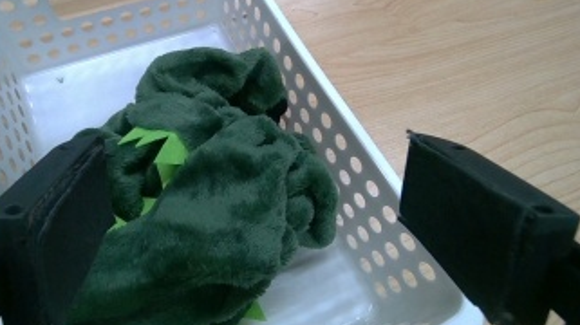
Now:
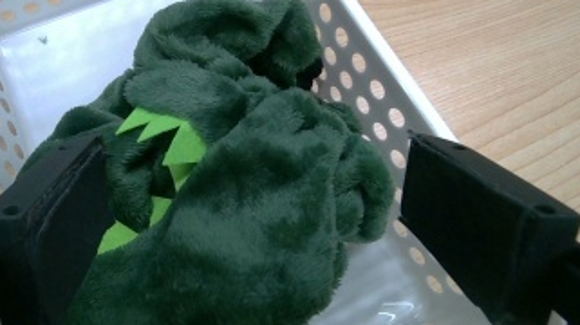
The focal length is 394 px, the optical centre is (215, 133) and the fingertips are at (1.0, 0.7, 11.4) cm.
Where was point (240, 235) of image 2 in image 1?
[210, 212]
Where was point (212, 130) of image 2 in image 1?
[193, 140]
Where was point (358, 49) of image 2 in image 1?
[311, 90]
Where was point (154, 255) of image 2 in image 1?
[142, 233]
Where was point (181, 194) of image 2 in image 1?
[167, 188]
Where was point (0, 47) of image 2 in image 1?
[24, 84]
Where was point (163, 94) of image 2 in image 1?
[157, 115]
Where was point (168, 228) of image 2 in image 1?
[156, 211]
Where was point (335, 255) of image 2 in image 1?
[283, 233]
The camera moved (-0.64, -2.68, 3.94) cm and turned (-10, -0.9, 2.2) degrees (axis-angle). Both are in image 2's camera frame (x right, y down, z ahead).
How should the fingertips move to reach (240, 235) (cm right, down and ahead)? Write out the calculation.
Match in image 1: (210, 212)
Lens distortion: small
With the camera's turn undone = (210, 212) rotated by (10, 0.9, -2.2) degrees = (218, 142)
Shift in y = 142 − 235 = -93 px
Pixels from centre = 142 − 133 = 9 px
Depth = (focal length × move down − pixels from centre × move ahead) / shift = (394 × (-2.68) − 9 × 3.94) / (-93) = (-1055.92 − 35.46) / (-93) = -1091.38 / (-93) = 11.7 cm
Right of the camera = (x − centre x) × depth / focal length = (240 − 215) × 11.7 / 394 = 0.7 cm
Down from the camera = (y − centre y) × depth / focal length = (235 − 133) × 11.7 / 394 = 3.0 cm
Offset = (right, down, depth) − fingertips = (0.7, 3.0, 11.7) − (1.0, 0.7, 11.4) = (-0.3, 2.3, 0.3) cm
Between the fingers? no
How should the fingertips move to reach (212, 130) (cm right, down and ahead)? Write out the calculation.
Match in image 1: (193, 140)
Lens distortion: small
With the camera's turn undone = (193, 140) rotated by (10, 0.9, -2.2) degrees = (198, 71)
Shift in y = 71 − 130 = -59 px
Pixels from centre = 71 − 133 = -62 px
Depth = (focal length × move down − pixels from centre × move ahead) / shift = (394 × (-2.68) − (-62) × 3.94) / (-59) = (-1055.92 − (-244.28)) / (-59) = -811.64 / (-59) = 13.8 cm
Right of the camera = (x − centre x) × depth / focal length = (212 − 215) × 13.8 / 394 = -0.1 cm
Down from the camera = (y − centre y) × depth / focal length = (130 − 133) × 13.8 / 394 = -0.1 cm
Offset = (right, down, depth) − fingertips = (-0.1, -0.1, 13.8) − (1.0, 0.7, 11.4) = (-1.1, -0.8, 2.4) cm
Between the fingers? no
